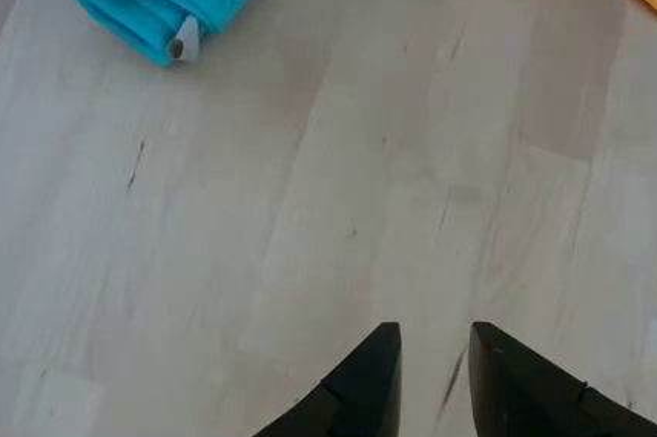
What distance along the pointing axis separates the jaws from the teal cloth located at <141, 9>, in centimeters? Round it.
14 centimeters
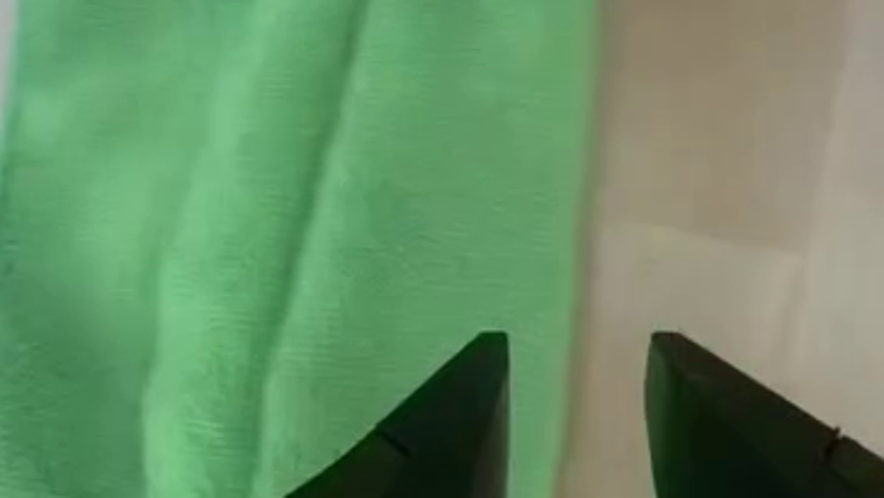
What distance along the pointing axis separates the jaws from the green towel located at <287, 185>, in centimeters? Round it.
6 centimeters
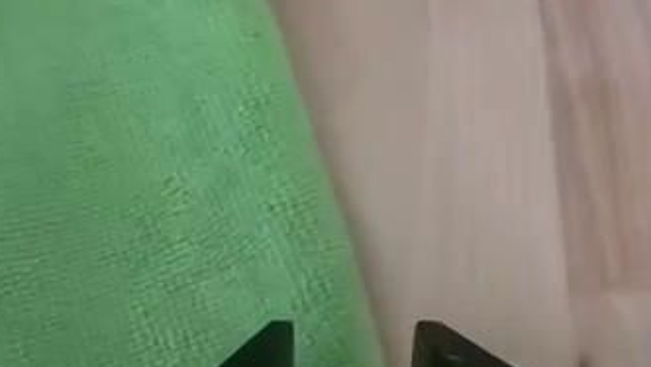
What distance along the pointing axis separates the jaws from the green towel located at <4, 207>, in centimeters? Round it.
4 centimeters
